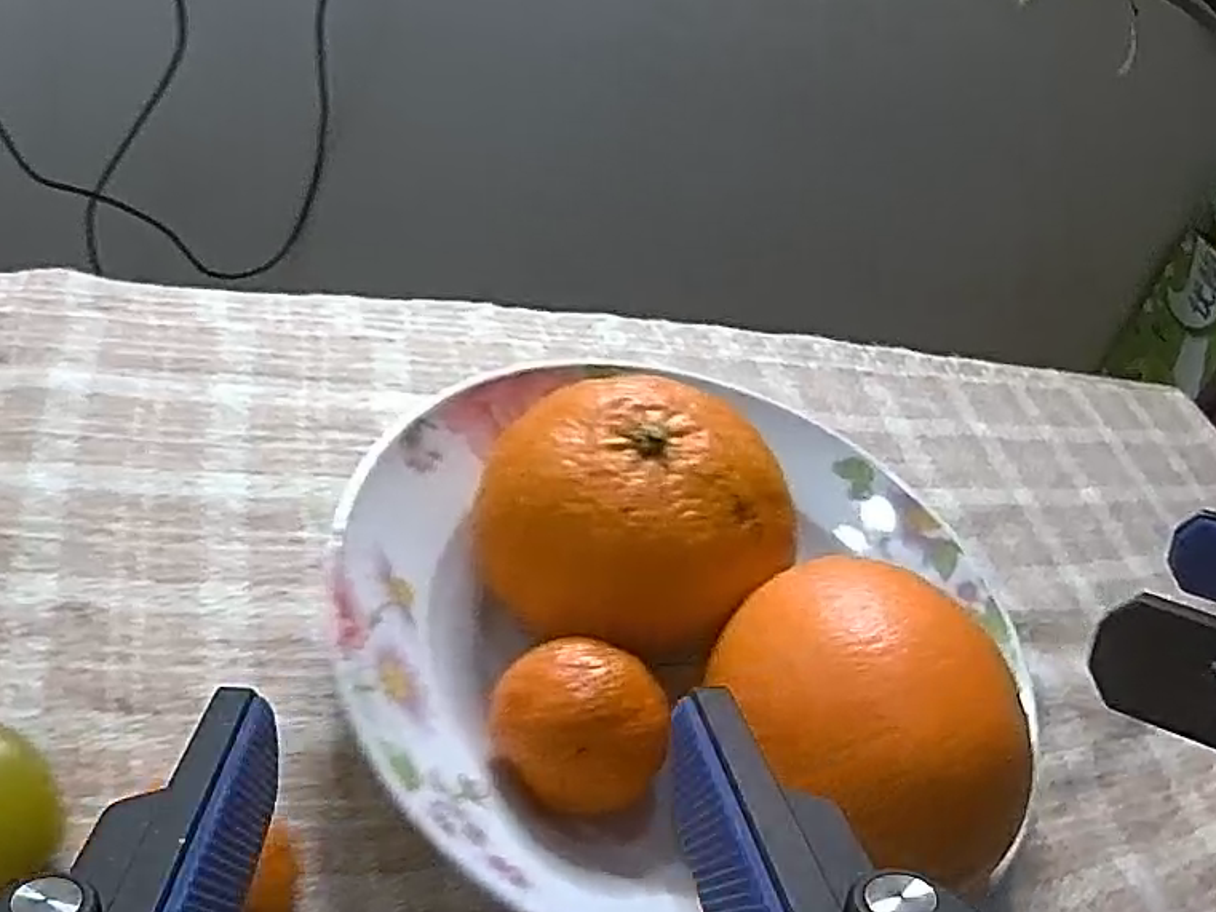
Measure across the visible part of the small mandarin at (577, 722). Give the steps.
Physical size: about 3.7 cm
Endpoints: (569, 820), (585, 637)
Apparent size = sqrt((585 - 569)^2 + (820 - 637)^2) = 184 px
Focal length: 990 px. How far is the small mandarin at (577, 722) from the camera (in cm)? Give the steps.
Depth = focal length * physical size / apparent size = 990 * 3.7 / 184 = 19.9 cm
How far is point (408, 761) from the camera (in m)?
0.178
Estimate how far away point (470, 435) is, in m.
0.251
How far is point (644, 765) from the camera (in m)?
0.184
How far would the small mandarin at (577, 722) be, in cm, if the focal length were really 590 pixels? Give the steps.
Depth = focal length * physical size / apparent size = 590 * 3.7 / 184 = 11.9 cm
